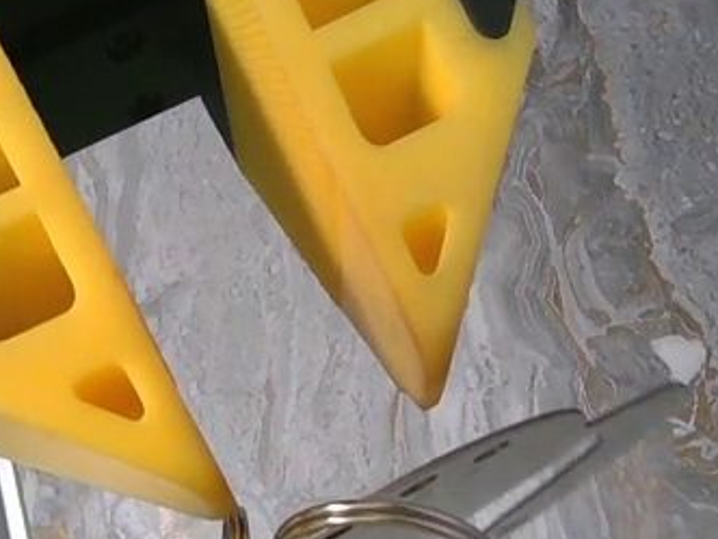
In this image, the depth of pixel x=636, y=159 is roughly 0.381 meters.
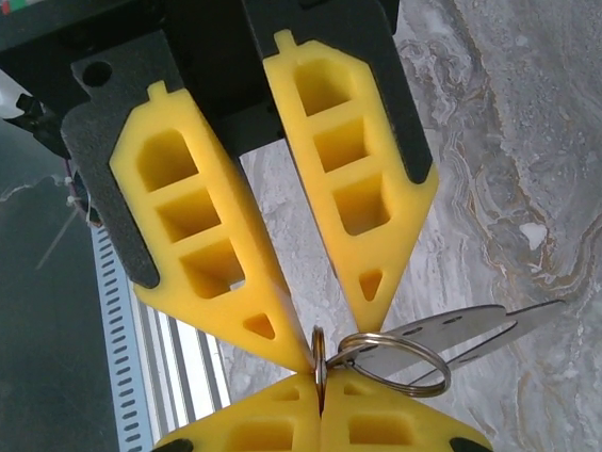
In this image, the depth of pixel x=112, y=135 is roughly 0.084 meters.
